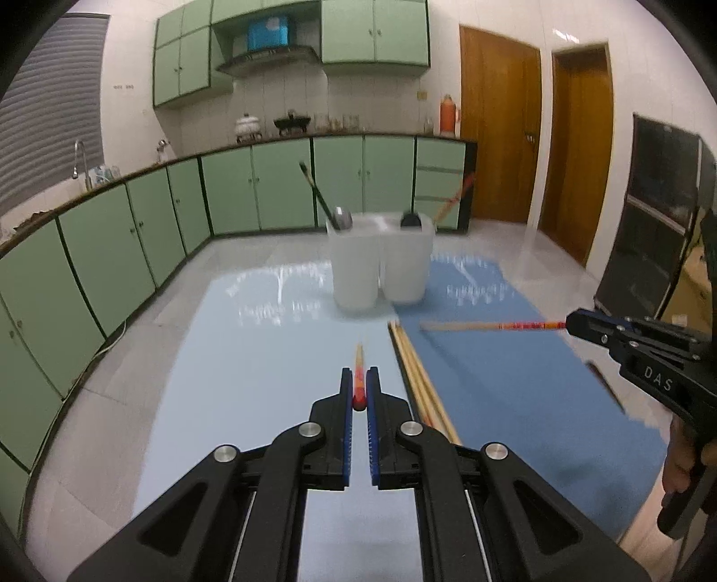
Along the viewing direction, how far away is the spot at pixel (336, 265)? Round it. 15 in
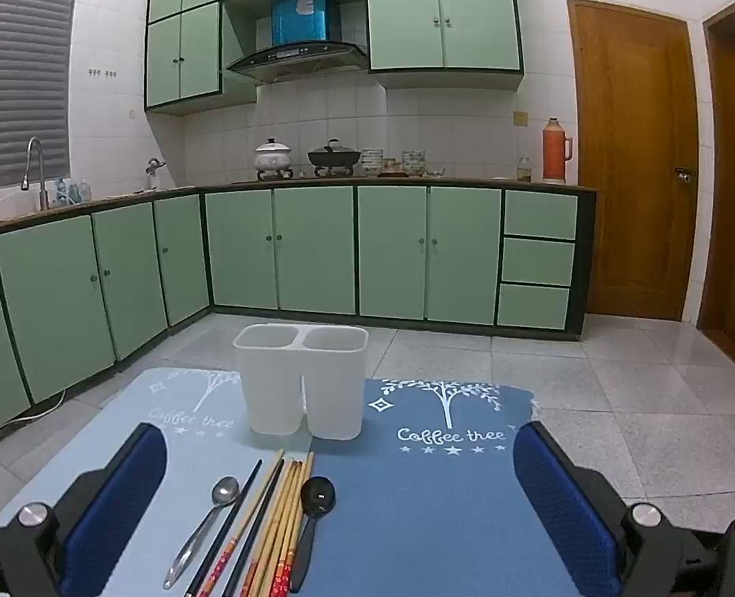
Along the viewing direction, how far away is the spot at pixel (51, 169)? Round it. 67 in
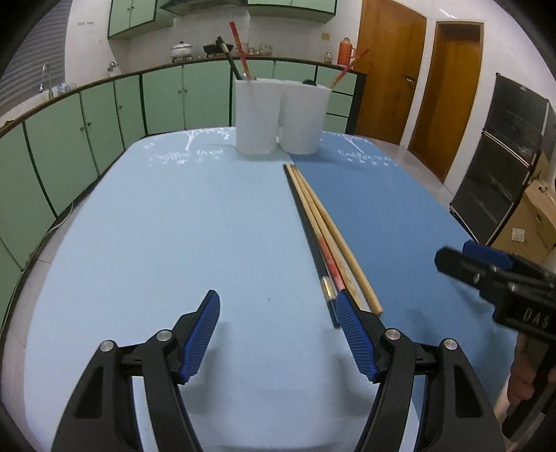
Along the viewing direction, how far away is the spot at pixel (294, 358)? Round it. 5 in
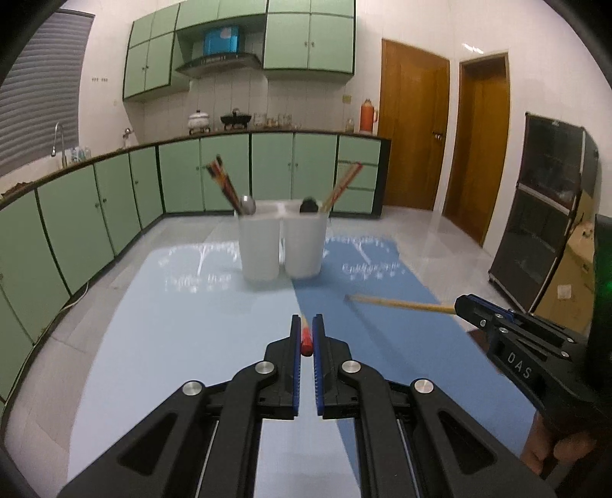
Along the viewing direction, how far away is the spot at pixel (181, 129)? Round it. 81 in
